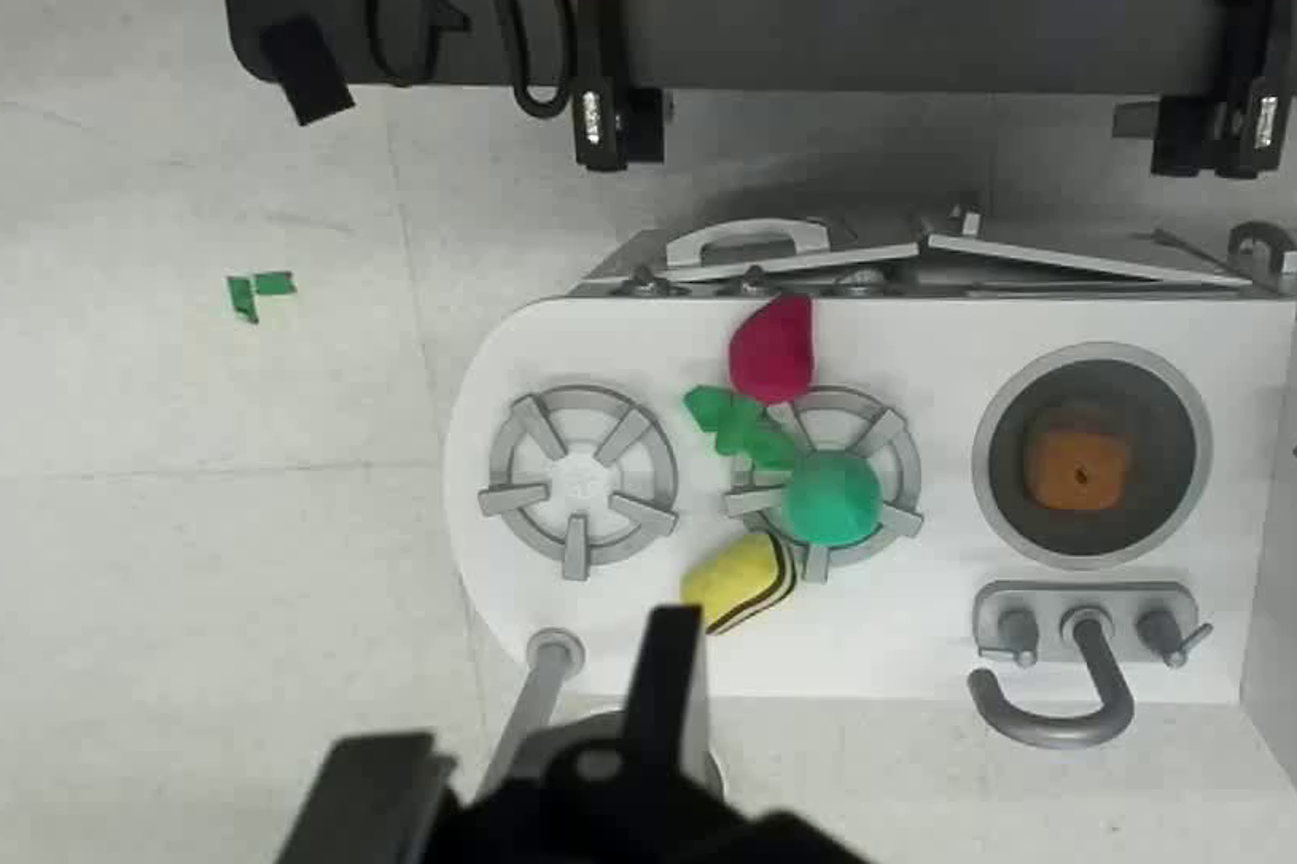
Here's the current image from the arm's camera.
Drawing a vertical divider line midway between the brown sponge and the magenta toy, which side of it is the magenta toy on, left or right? left
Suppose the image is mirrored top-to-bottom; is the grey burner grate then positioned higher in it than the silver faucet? no
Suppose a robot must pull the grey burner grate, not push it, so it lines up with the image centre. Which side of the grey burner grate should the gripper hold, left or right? left
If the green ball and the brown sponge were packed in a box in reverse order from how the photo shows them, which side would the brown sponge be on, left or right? left
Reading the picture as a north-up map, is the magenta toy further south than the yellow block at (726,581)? no
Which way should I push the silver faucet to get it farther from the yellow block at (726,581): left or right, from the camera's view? right
